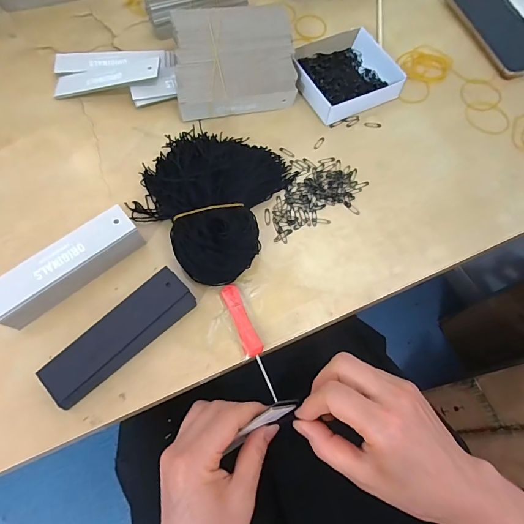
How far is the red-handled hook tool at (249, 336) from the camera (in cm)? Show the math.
Edges: (227, 285), (276, 402)
Physical size parallel to the image plane ≈ 10.7 cm
Size in the image = √((276 − 227)² + (402 − 285)²) = 127 px
Focal length ≈ 350 px
Depth = focal length × physical size / size in the image = 350 × 10.7 / 127 = 29.5 cm
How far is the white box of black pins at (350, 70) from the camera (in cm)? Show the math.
Edges: (300, 93), (389, 55)
Physical size parallel to the image plane ≈ 11.6 cm
Size in the image = √((389 − 300)² + (93 − 55)²) = 97 px
Depth = focal length × physical size / size in the image = 350 × 11.6 / 97 = 41.9 cm
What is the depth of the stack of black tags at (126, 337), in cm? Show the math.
Edges: (49, 393), (184, 283)
Physical size parallel to the image plane ≈ 14.4 cm
Size in the image = √((184 − 49)² + (393 − 283)²) = 174 px
Depth = focal length × physical size / size in the image = 350 × 14.4 / 174 = 29.0 cm
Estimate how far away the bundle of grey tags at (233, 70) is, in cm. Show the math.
Edges: (175, 73), (297, 73)
Physical size parallel to the image plane ≈ 13.7 cm
Size in the image = 297 − 175 = 122 px
Depth = focal length × physical size / size in the image = 350 × 13.7 / 122 = 39.3 cm
